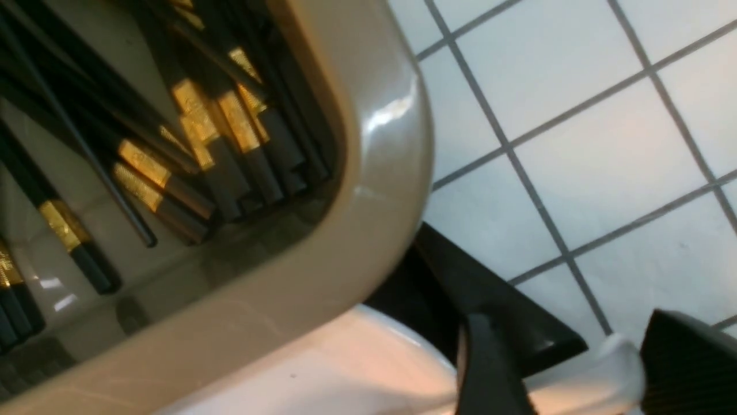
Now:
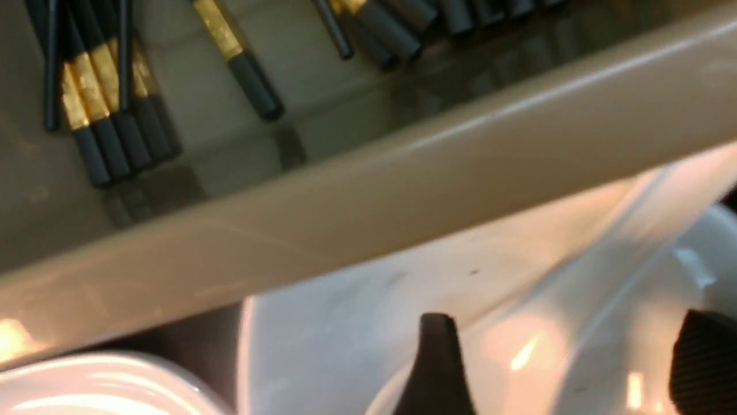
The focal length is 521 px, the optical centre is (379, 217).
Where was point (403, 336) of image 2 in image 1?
out of view
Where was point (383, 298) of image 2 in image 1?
out of view
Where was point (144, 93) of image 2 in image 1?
[6, 285]
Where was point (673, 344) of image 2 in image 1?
out of view
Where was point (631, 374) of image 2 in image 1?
out of view
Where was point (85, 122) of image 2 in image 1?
out of view
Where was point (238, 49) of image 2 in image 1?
[77, 242]
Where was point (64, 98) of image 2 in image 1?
out of view
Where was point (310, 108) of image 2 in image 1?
[142, 279]
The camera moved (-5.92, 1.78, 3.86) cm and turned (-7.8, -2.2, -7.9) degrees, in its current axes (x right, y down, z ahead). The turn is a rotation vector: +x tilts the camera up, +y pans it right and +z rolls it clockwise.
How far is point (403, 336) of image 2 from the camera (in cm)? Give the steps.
Match in image 1: out of view, so can't triangulate
Depth by eye ≈ 15.6 cm
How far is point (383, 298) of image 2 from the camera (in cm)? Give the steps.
Match in image 1: out of view, so can't triangulate
Depth by eye ≈ 15.4 cm
